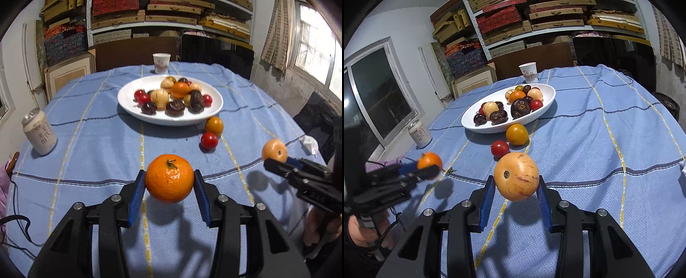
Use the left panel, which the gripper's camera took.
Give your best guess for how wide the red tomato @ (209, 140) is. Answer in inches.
1.2 in

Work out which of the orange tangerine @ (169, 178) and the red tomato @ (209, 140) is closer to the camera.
the orange tangerine

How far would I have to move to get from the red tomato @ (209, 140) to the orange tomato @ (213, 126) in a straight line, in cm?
3.5 cm

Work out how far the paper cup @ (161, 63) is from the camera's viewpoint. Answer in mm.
458 mm

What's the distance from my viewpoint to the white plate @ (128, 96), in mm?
307 mm

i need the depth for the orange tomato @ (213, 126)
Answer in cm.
22.8 cm

